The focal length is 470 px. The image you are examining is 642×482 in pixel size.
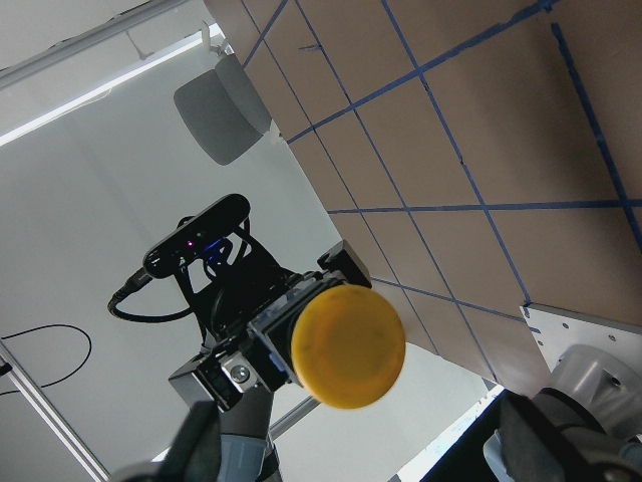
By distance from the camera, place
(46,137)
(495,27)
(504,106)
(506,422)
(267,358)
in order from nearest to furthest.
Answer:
(506,422) < (267,358) < (495,27) < (504,106) < (46,137)

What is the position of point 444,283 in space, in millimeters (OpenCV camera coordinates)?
(268, 94, 1030)

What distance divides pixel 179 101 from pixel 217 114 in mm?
183

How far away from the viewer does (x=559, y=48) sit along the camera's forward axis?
49.1 cm

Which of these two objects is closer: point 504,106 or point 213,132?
point 504,106

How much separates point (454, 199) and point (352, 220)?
19.36 inches

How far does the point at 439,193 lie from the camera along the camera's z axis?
84.2cm

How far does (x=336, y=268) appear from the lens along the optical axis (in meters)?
0.274

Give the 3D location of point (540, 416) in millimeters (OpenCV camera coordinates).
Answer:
(60, 49, 130)

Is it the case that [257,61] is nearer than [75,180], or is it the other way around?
[257,61]

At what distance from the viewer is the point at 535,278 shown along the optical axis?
75.0 centimetres

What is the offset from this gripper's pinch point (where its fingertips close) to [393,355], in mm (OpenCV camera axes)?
(12, -18, 0)

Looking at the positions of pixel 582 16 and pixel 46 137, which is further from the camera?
pixel 46 137

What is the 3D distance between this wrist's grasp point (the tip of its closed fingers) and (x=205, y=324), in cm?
20.6

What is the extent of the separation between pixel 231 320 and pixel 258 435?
17.0 centimetres

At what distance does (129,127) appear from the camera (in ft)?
7.462

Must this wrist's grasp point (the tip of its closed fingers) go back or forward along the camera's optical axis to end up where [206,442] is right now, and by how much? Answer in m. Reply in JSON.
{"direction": "back", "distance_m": 0.032}

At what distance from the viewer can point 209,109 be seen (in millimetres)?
2219

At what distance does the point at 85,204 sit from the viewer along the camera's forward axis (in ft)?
7.354

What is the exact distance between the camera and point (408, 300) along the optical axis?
50.19 inches

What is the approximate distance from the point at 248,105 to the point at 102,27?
0.951 metres

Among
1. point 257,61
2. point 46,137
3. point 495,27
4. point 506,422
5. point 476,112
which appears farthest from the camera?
point 46,137

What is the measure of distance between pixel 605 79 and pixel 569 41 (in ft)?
0.175

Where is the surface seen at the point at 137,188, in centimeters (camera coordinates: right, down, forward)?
(-91.6, -26.1, 230.9)

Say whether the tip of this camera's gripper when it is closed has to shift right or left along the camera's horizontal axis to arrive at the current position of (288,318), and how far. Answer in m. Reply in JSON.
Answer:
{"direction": "left", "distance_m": 0.030}

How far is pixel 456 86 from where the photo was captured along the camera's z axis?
651 millimetres

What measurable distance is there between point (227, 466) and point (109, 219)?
83.33 inches
